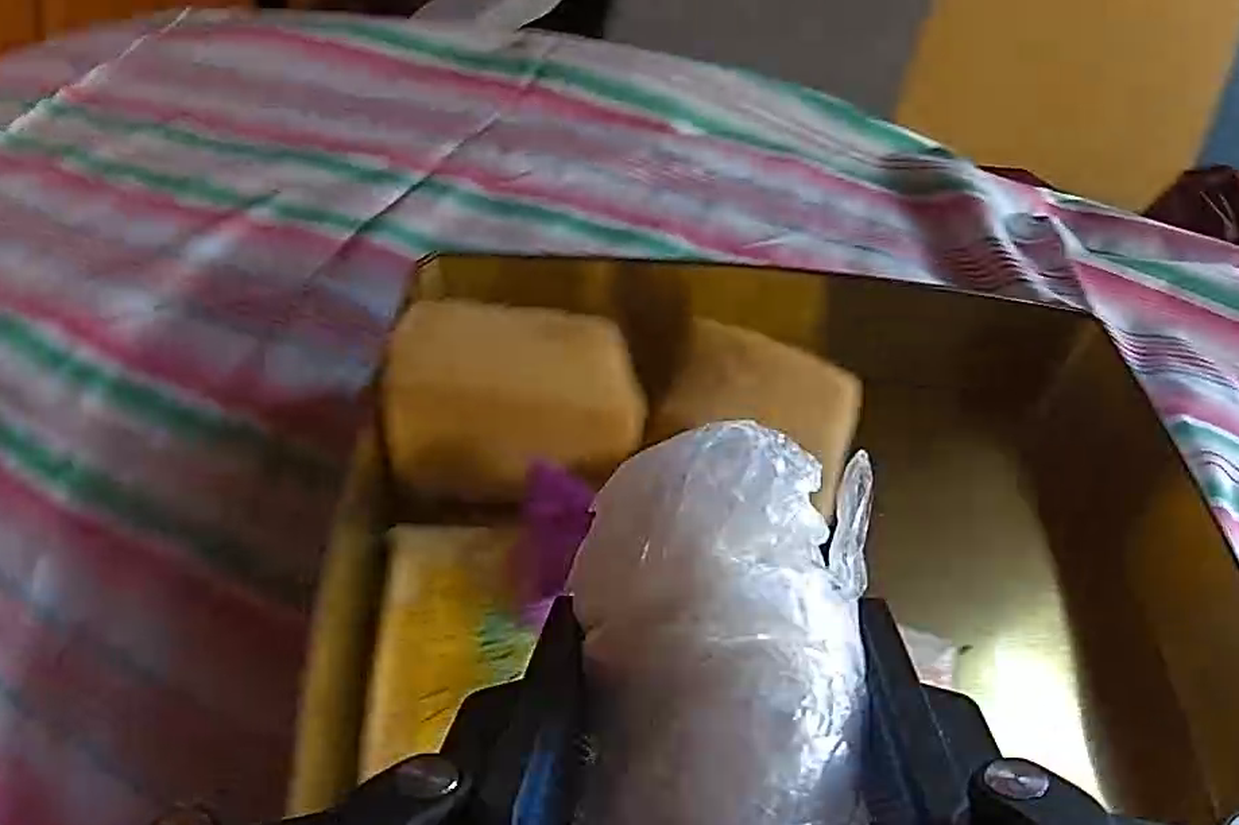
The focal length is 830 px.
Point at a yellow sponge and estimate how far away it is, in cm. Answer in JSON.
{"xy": [484, 391], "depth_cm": 23.7}
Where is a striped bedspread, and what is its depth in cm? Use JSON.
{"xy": [12, 403], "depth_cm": 24.6}
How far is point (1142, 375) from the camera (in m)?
0.408
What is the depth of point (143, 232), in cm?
33.3
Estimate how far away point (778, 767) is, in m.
0.088
